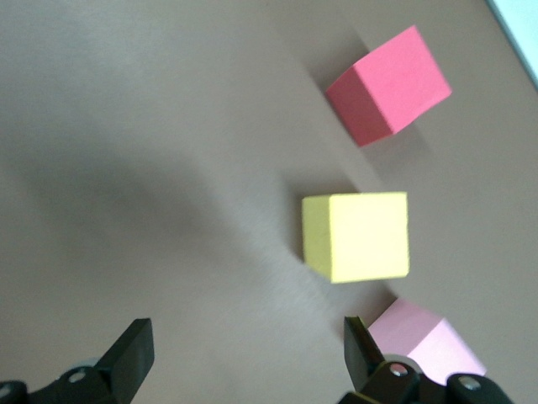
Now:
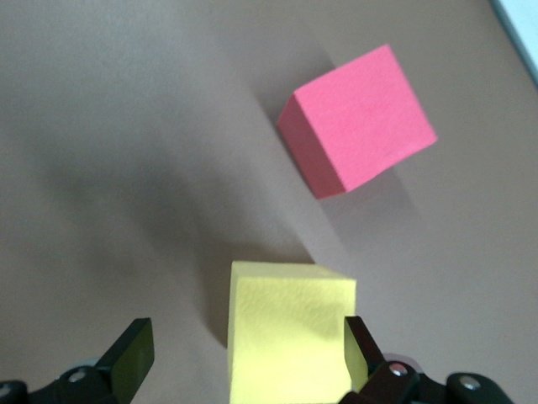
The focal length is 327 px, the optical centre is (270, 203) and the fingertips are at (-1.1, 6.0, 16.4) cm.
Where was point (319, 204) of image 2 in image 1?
[360, 151]
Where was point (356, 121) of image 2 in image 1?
[396, 83]
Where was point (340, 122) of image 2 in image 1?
[386, 84]
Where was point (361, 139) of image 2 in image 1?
[401, 95]
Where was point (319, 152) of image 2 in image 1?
[371, 107]
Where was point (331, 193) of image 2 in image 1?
[376, 138]
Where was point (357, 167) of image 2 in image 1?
[400, 115]
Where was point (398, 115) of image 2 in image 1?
[424, 77]
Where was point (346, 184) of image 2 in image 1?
[394, 128]
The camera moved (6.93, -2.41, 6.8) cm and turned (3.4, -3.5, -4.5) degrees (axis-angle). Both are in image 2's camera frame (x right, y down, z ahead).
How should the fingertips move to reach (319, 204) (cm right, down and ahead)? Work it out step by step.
Match in image 1: (360, 151)
Lens distortion: small
Corrected for the turn = (360, 151) rotated by (-3.4, 3.5, 4.5) degrees = (384, 178)
Parallax in x = 384 - 319 = 65 px
Pixels from centre = 384 - 270 = 114 px
Depth = (focal length * move right - pixels from centre * move ahead) / parallax = (327 * 6.93 - 114 * 6.8) / 65 = (2266.11 - 775.2) / 65 = 1490.91 / 65 = 22.9 cm
Right of the camera = (x - centre x) * depth / focal length = (319 - 270) * 22.9 / 327 = 3.4 cm
Down from the camera = (y - centre y) * depth / focal length = (204 - 203) * 22.9 / 327 = 0.1 cm
From the fingertips = (right, down, depth) - fingertips = (3.4, 0.1, 22.9) - (-1.1, 6.0, 16.4) = (4.5, -5.9, 6.5) cm
Would closing now pinch that exact spot? no
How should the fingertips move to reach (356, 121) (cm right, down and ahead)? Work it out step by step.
Match in image 1: (396, 83)
Lens distortion: small
Corrected for the turn = (396, 83) rotated by (-3.4, 3.5, 4.5) degrees = (425, 113)
Parallax in x = 425 - 356 = 69 px
Pixels from centre = 425 - 270 = 155 px
Depth = (focal length * move right - pixels from centre * move ahead) / parallax = (327 * 6.93 - 155 * 6.8) / 69 = (2266.11 - 1054) / 69 = 1212.11 / 69 = 17.6 cm
Right of the camera = (x - centre x) * depth / focal length = (356 - 270) * 17.6 / 327 = 4.6 cm
Down from the camera = (y - centre y) * depth / focal length = (121 - 203) * 17.6 / 327 = -4.4 cm
From the fingertips = (right, down, depth) - fingertips = (4.6, -4.4, 17.6) - (-1.1, 6.0, 16.4) = (5.7, -10.4, 1.2) cm
Would closing now pinch that exact spot? no
